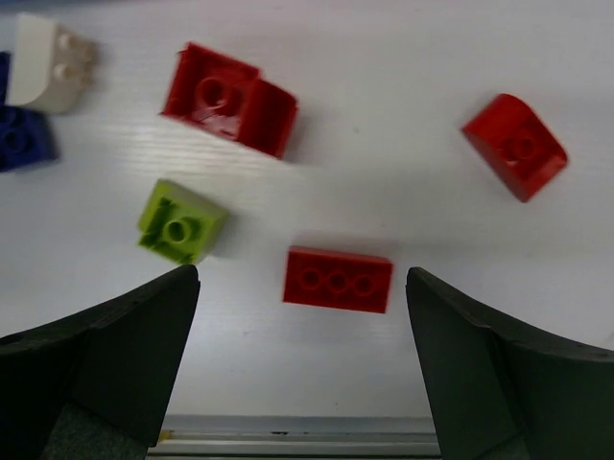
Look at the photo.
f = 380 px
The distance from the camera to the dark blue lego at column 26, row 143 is 8.6 inches.
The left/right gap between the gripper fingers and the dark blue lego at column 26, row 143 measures 6.5 inches to the left.
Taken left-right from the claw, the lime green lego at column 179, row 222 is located 2.7 inches to the left.
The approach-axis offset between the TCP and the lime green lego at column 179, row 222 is 2.0 inches.
